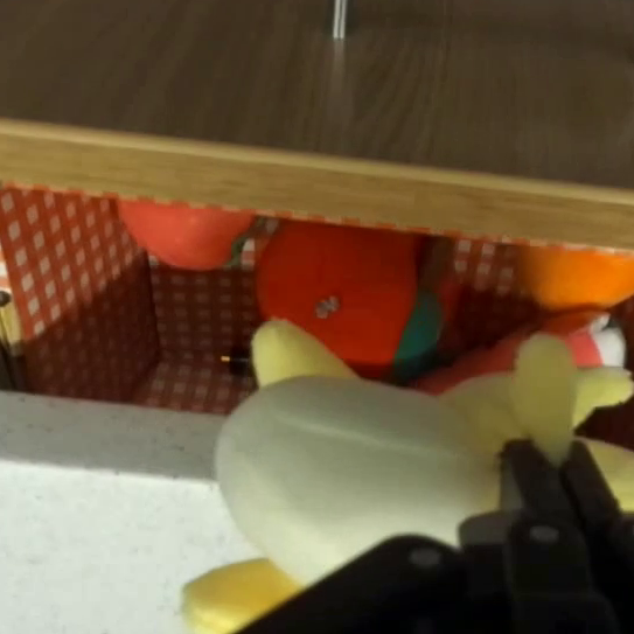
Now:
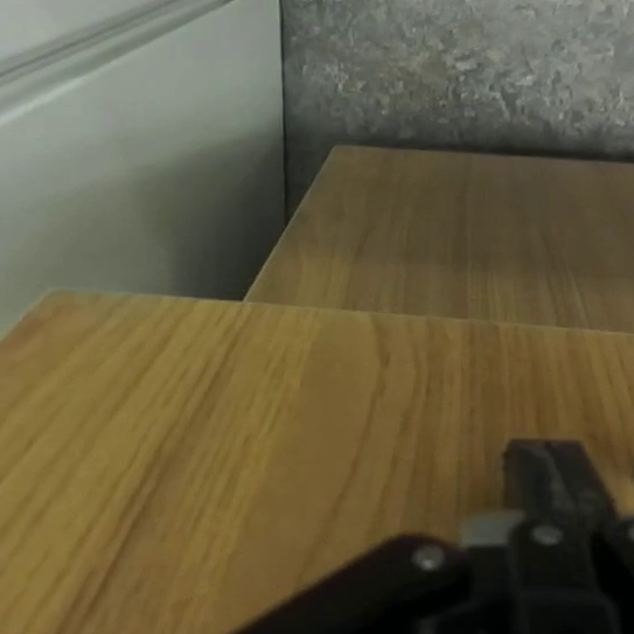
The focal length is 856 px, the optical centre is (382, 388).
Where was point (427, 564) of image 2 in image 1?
on the gripper
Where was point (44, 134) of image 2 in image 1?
out of view
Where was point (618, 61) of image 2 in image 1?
out of view
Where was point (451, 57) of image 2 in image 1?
out of view
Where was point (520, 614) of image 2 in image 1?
on the gripper
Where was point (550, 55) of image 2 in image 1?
out of view
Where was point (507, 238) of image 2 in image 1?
out of view
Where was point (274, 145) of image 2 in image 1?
out of view
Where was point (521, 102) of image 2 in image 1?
out of view
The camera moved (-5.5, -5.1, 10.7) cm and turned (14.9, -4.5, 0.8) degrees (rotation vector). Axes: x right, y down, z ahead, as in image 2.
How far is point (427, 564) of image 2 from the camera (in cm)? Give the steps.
Match in image 1: it moves with the camera, so can't triangulate
Depth: about 11.8 cm
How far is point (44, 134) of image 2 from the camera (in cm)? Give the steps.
Match in image 1: out of view, so can't triangulate
Depth: about 42.8 cm
